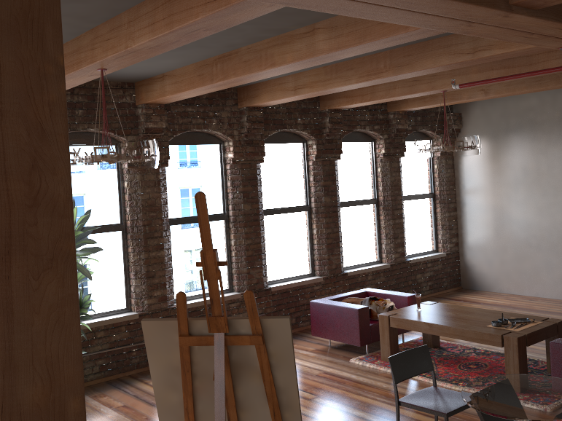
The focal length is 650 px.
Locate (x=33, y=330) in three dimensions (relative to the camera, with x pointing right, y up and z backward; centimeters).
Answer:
(-83, -40, -218)

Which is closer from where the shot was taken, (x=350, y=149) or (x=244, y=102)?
(x=244, y=102)

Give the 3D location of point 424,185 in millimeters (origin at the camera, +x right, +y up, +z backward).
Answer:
(2514, 442, -11261)

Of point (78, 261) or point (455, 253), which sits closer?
point (78, 261)

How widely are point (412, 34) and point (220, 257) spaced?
483 cm

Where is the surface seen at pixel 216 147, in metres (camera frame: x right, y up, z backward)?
(-0.85, 0.84, -8.55)

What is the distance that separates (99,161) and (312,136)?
4.93m

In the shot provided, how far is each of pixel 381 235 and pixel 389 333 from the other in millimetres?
3318

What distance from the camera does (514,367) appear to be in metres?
6.11

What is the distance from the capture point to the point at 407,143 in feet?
36.0

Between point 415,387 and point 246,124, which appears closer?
point 415,387

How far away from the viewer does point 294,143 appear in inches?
369

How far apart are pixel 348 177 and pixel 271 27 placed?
518cm

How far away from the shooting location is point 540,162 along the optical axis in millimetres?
10199

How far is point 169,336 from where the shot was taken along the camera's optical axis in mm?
2997

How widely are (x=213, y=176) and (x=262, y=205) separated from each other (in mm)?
806

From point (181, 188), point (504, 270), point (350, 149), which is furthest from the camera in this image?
point (504, 270)

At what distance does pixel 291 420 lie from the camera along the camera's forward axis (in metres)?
3.03

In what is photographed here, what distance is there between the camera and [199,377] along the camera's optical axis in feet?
9.97

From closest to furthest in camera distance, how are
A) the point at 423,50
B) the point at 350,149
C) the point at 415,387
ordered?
the point at 423,50 < the point at 415,387 < the point at 350,149

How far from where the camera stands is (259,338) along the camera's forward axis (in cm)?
289

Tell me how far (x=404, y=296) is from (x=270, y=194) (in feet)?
7.74

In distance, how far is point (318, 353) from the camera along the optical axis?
26.1ft
